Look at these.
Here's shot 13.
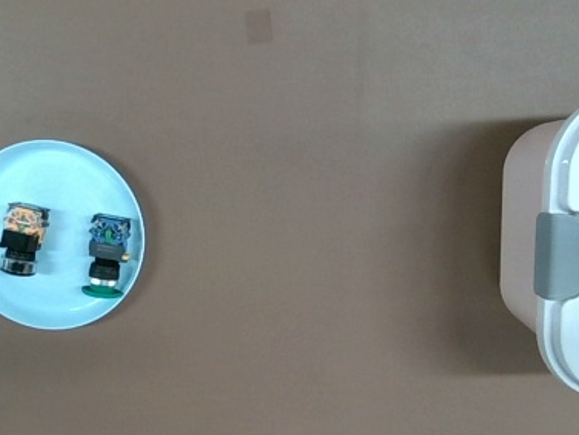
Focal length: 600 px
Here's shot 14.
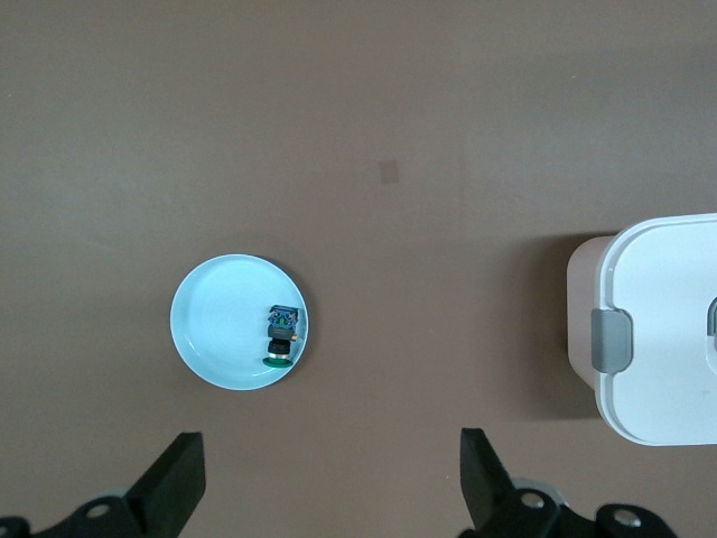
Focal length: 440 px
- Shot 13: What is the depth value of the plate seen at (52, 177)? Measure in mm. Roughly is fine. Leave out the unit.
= 556
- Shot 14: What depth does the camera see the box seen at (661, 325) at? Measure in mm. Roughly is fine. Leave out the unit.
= 427
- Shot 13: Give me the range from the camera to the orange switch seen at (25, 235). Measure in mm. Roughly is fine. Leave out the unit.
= 533
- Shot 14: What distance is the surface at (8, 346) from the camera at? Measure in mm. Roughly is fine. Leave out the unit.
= 606
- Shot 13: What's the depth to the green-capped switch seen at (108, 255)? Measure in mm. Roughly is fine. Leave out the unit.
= 545
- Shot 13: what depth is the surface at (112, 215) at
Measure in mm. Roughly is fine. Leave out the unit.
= 564
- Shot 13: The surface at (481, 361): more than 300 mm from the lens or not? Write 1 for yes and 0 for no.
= 1
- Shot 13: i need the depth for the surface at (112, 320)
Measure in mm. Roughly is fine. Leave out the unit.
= 583
